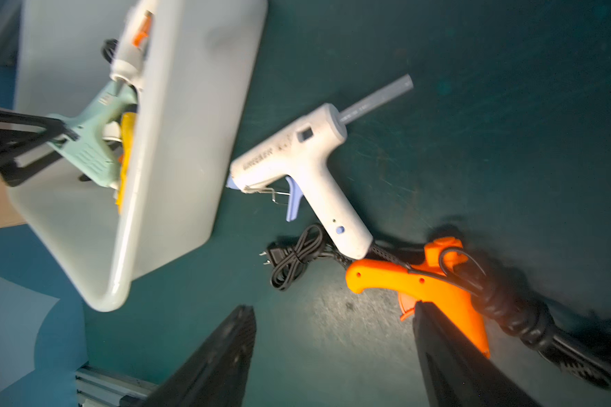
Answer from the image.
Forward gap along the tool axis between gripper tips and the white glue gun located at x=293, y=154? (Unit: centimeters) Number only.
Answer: 16.5
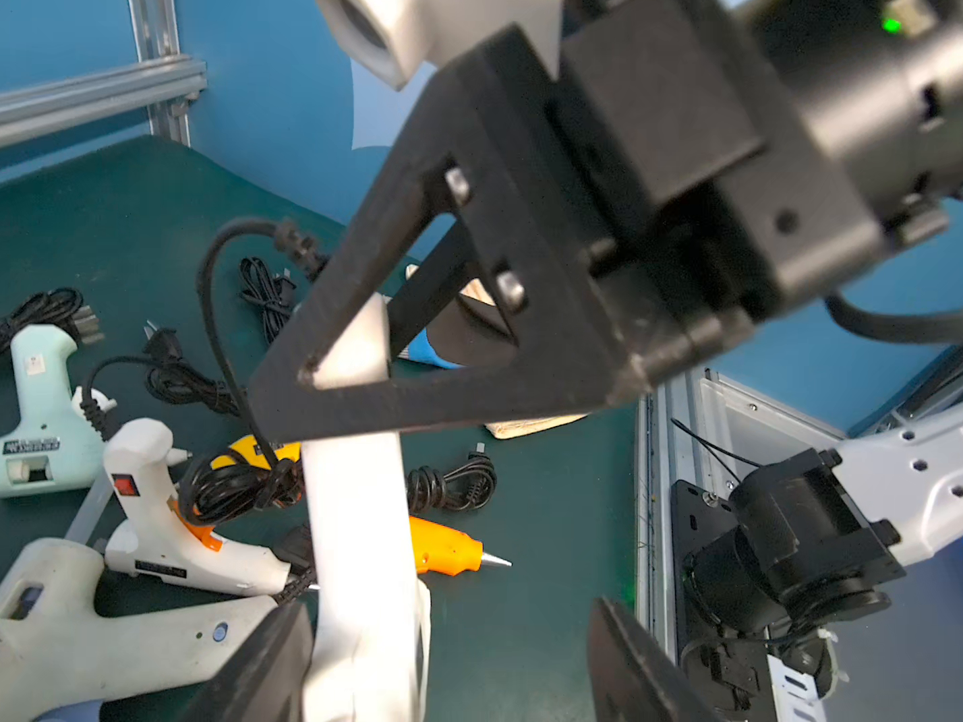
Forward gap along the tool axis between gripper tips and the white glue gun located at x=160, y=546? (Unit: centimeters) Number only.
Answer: 11.6
